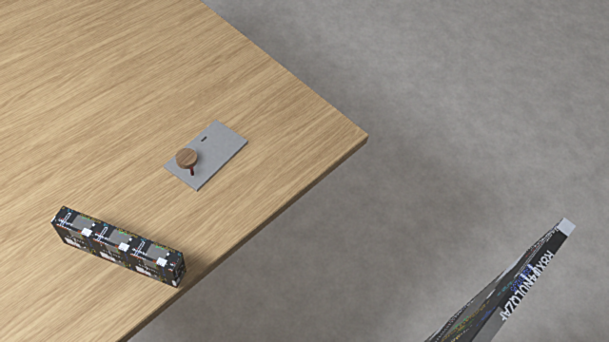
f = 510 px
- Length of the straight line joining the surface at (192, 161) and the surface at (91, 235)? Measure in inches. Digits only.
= 8.4
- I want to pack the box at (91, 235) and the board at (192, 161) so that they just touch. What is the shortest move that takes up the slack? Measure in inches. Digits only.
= 5.3
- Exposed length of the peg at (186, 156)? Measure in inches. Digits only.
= 0.5
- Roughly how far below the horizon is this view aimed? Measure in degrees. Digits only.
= 56
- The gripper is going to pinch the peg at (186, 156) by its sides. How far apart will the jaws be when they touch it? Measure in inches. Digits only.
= 1.4
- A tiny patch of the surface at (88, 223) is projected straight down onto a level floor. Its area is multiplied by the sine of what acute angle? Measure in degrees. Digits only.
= 90
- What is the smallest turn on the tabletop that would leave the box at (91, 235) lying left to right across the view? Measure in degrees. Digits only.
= 20
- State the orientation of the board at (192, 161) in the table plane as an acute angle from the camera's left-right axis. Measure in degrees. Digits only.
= 54
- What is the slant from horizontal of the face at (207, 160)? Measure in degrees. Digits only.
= 0
